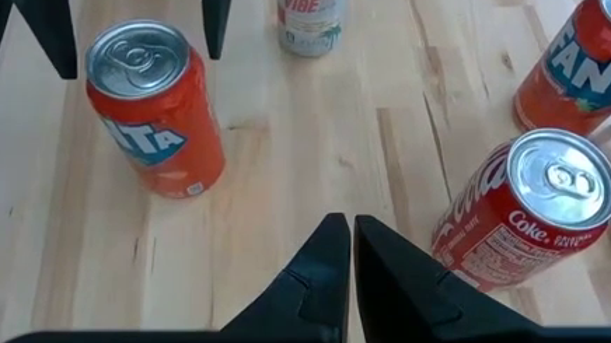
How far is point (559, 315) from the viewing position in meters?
0.306

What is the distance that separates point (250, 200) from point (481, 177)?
0.168 meters

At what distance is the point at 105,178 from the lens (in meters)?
0.343

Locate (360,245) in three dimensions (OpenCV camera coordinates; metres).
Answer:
(0.011, 0.015, 0.091)

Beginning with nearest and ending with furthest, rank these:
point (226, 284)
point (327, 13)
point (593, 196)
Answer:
1. point (593, 196)
2. point (226, 284)
3. point (327, 13)

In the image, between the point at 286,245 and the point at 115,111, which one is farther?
the point at 286,245

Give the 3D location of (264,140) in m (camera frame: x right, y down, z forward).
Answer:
(-0.032, -0.025, 0.361)

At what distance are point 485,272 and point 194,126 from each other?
191 mm

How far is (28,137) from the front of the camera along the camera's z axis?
1.169ft

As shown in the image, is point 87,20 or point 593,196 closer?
point 593,196

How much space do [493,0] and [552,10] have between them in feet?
0.191

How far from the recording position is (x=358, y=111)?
37.6cm

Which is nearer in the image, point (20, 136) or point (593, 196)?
point (593, 196)

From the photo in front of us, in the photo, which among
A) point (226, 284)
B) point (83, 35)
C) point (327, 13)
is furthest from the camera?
point (83, 35)

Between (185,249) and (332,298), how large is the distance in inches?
10.66

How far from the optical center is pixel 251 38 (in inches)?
16.08

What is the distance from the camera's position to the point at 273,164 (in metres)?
0.352

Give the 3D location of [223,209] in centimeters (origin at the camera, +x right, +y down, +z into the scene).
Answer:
(-5.9, 2.7, 33.4)

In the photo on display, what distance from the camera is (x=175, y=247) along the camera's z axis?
1.052ft

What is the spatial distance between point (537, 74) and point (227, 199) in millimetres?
249

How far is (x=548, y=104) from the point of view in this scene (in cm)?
33.0

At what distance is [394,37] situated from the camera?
0.414m

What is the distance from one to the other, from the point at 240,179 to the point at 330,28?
14.5 cm
